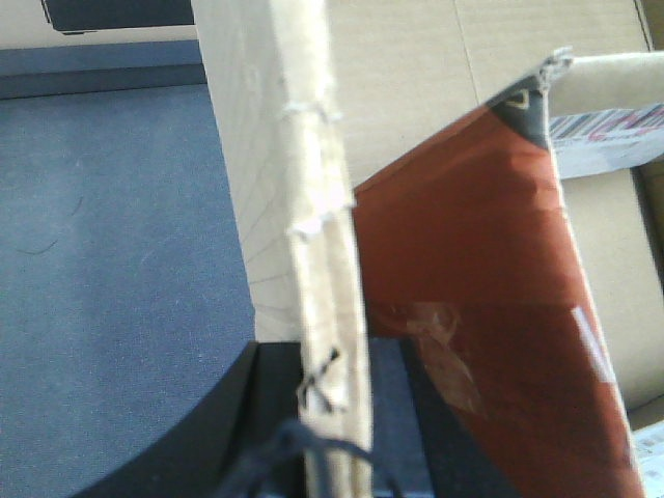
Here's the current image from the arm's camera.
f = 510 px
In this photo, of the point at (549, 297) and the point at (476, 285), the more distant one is the point at (476, 285).
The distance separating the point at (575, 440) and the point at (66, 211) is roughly 0.583 meters.
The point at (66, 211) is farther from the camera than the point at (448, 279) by 0.426 meters.
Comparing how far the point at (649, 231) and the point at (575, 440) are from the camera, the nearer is the point at (575, 440).
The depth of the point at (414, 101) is 0.287 meters.
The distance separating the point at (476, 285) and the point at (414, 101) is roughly 0.164 meters.
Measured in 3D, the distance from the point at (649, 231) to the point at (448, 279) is 0.208 meters.
